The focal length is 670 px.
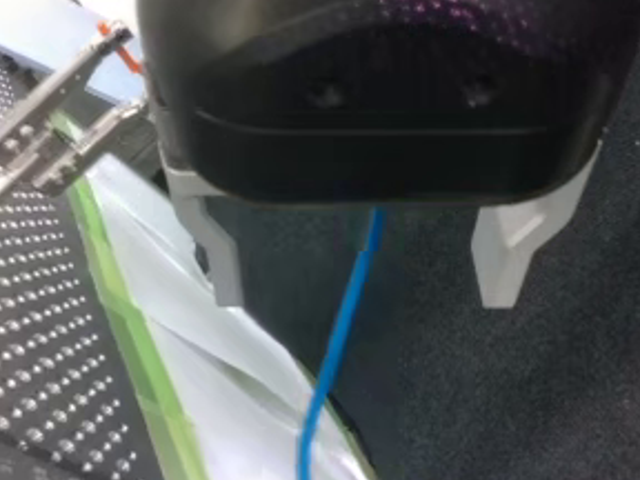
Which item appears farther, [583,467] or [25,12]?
[25,12]

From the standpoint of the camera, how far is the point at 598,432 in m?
0.62

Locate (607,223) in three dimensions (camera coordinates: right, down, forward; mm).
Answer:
(315, -18, 745)

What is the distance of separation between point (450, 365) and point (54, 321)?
21.12 inches

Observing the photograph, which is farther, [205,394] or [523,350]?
[523,350]

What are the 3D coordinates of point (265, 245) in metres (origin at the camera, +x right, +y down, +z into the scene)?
(-0.077, 0.008, 0.947)

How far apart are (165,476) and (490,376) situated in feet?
1.52

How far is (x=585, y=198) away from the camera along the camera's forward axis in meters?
0.79

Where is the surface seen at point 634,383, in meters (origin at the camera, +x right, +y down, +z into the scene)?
(0.287, 0.131, 0.619)

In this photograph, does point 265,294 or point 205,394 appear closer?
point 205,394

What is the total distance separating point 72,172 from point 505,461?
549mm

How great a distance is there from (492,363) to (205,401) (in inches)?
14.70

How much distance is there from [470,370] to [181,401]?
1.377 ft

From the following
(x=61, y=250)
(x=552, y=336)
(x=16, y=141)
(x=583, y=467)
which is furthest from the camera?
(x=552, y=336)

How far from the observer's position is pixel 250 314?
0.94 meters

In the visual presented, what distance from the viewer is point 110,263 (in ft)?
1.89

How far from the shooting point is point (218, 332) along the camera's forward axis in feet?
2.40

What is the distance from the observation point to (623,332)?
0.65 meters

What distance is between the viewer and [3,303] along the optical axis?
385mm

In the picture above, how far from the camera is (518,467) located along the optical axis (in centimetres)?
64.4

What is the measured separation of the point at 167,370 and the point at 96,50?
32.8 centimetres

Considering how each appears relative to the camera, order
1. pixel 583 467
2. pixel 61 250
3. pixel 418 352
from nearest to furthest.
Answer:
pixel 61 250 → pixel 583 467 → pixel 418 352

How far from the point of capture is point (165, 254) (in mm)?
817
